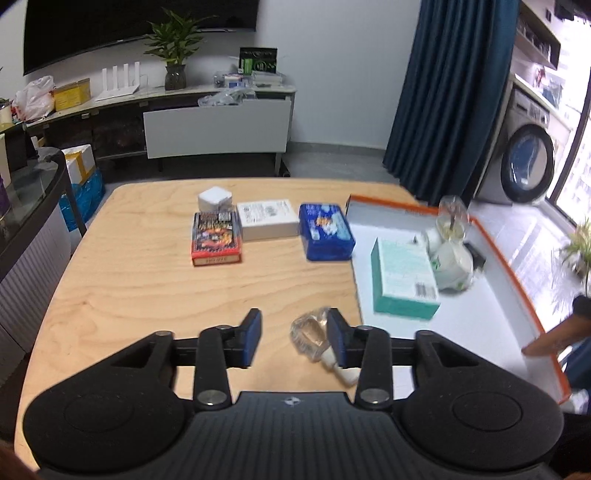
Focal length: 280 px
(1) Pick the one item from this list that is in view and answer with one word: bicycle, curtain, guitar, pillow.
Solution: Curtain
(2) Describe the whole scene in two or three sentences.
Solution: A light wooden table holds several small boxes, a clear object with a white end, and a white tray with an orange rim. The black gripper reaches in from the bottom of the view. Behind the table are a low console with a plant and a white router, a dark blue curtain and a front-loading washing machine.
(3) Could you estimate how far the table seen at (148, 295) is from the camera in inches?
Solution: 10.6
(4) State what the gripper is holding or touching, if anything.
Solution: The gripper does not appear to be holding anything.
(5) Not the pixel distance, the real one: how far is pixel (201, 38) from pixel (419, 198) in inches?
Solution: 53.7
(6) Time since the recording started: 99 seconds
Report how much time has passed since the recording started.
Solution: 99 seconds
